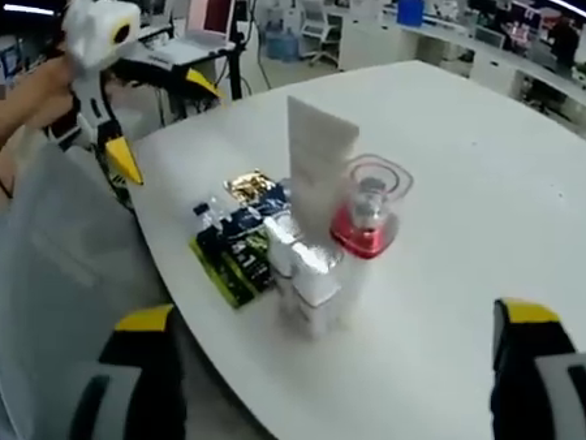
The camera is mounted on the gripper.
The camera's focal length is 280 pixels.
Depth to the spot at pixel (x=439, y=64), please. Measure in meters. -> 2.601 meters.
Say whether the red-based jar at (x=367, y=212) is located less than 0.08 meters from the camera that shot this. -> Nope.
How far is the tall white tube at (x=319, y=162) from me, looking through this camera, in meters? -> 0.170 meters.
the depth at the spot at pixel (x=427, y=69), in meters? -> 0.854 meters.
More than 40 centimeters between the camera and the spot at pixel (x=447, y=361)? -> Nope.
